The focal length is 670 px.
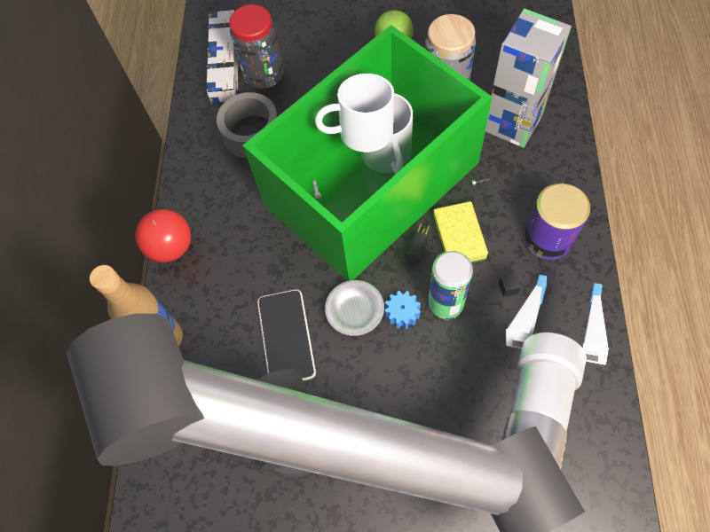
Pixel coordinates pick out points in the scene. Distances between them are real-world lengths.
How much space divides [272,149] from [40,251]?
1.843 ft

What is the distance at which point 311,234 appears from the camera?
100.3 cm

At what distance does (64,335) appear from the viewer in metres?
1.35

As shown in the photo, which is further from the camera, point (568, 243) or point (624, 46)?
point (624, 46)

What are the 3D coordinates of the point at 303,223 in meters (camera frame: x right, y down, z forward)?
(-0.075, -0.062, 0.990)

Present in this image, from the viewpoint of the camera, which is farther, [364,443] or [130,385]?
[364,443]

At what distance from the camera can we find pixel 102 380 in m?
0.50

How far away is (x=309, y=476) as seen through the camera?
91.1 cm

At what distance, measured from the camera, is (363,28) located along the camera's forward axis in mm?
1241

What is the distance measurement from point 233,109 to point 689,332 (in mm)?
1208

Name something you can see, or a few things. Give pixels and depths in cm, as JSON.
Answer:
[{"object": "gear", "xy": [402, 309], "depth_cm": 98.5}, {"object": "mug", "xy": [358, 124], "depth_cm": 94.6}, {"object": "sponge", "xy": [461, 230], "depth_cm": 103.1}]

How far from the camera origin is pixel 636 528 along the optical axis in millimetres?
870

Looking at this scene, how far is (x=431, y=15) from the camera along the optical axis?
124.5 centimetres

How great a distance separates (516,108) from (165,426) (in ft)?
2.49

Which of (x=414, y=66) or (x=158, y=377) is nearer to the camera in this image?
(x=158, y=377)

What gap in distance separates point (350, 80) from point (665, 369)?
110.4 centimetres

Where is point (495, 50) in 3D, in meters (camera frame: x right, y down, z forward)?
(0.252, -0.386, 1.203)

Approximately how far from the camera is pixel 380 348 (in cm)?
98.7
